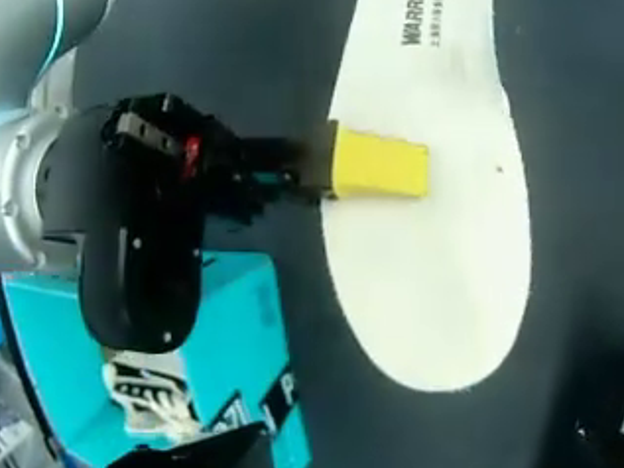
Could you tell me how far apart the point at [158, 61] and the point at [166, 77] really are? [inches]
1.1 in
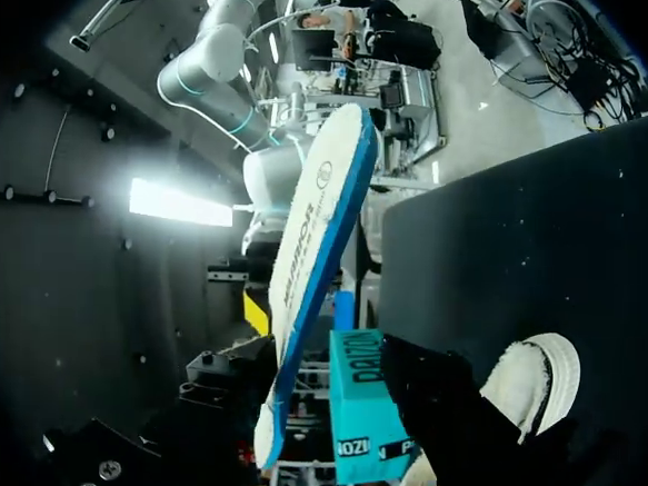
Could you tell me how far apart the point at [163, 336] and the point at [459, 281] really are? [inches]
144.0 in
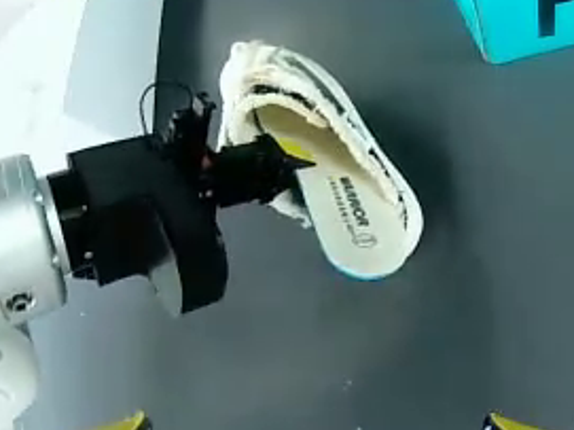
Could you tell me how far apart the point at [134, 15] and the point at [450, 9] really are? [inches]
16.1 in
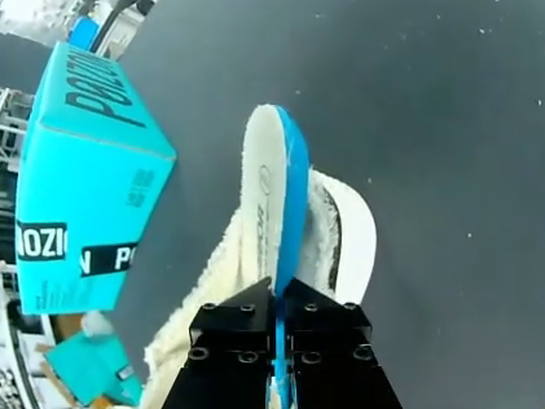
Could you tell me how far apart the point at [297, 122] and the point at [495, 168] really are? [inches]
5.7 in
